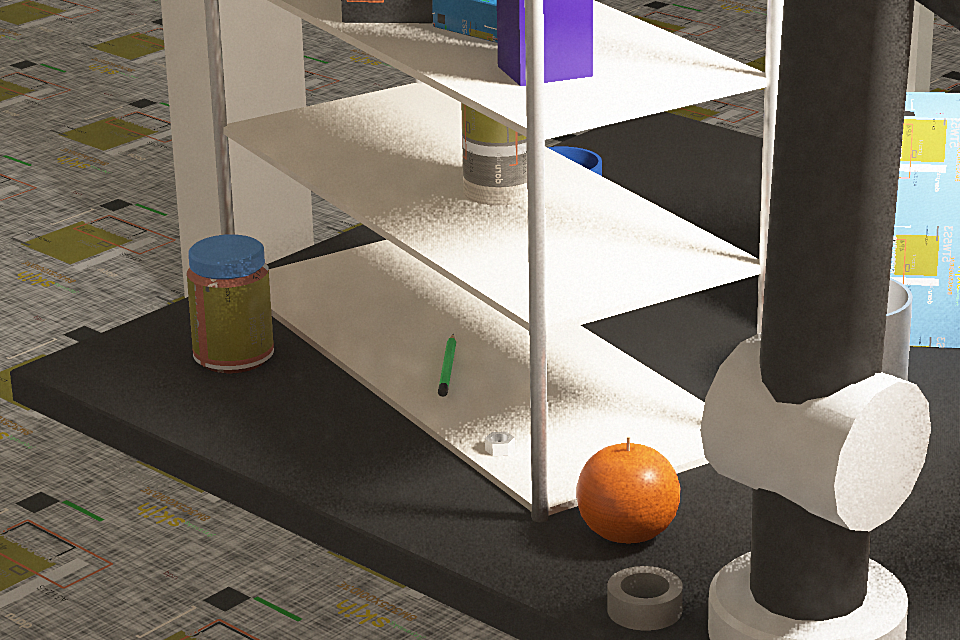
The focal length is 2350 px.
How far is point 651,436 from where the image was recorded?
1.748 meters

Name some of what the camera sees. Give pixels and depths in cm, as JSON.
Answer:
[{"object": "nut", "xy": [499, 443], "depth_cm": 172.1}, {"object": "jar", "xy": [229, 303], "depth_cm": 184.3}]

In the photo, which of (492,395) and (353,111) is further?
(353,111)

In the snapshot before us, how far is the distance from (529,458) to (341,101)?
1.461 feet

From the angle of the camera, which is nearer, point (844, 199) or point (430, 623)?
point (844, 199)

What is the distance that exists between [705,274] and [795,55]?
0.357 metres

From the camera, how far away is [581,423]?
5.805 feet

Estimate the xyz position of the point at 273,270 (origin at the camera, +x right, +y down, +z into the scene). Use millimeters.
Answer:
(-180, -43, 2046)

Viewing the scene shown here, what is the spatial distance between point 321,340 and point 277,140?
0.171m

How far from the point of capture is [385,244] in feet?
6.870

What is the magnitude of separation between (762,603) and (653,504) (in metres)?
0.136

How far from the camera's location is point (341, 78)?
4.394m

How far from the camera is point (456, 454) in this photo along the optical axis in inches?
68.52

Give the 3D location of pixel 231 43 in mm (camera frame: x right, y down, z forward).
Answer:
(-340, -378, 3209)

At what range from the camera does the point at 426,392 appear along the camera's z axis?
5.980 feet

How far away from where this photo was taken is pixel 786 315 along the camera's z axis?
1.386 meters

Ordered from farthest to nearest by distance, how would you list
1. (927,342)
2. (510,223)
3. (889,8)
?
(927,342)
(510,223)
(889,8)

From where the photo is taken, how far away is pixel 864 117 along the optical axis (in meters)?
1.328
